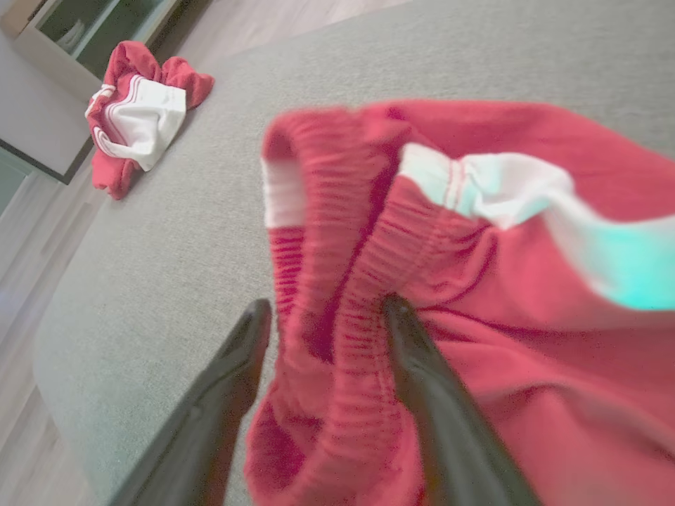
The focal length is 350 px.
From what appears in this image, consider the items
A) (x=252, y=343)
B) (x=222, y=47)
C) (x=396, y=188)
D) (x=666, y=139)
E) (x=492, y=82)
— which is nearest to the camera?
(x=252, y=343)

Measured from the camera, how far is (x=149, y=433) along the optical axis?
0.218 m

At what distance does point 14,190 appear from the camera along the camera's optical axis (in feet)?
7.563

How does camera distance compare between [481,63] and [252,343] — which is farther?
[481,63]

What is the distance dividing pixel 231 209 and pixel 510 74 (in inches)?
7.68

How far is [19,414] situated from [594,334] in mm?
1585

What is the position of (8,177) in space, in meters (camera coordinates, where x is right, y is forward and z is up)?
(-2.261, 2.268, 0.528)

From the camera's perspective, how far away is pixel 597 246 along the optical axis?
0.108 meters

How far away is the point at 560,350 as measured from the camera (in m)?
0.116

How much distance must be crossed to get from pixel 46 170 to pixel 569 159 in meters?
2.277

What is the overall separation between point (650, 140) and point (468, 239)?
0.087 meters

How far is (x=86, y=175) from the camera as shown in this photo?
1.699 meters

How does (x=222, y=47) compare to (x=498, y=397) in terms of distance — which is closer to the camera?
(x=498, y=397)

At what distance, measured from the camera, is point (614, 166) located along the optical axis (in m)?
0.125

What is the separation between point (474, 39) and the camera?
22.2 centimetres

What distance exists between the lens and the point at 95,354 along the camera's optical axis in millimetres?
295

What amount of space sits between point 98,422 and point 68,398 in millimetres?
74

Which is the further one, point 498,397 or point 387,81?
point 387,81

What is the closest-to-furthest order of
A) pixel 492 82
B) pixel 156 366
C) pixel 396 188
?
pixel 396 188, pixel 492 82, pixel 156 366

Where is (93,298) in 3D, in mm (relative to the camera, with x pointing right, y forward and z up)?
(-248, 337, -46)

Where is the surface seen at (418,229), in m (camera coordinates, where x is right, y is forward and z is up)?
(0.025, 0.111, 0.007)

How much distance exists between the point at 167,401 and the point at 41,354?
29.3cm

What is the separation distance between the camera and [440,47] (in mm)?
235
